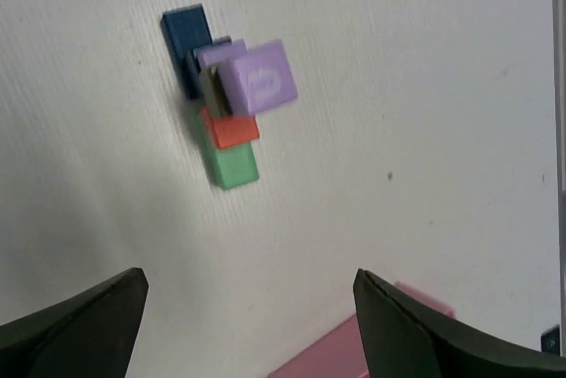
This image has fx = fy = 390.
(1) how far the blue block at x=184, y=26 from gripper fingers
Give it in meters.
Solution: 0.211 m
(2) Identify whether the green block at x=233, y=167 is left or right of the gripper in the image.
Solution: left
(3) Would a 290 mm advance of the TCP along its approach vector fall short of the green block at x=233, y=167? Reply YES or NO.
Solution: NO
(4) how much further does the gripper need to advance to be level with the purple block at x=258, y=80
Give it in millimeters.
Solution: 100 mm
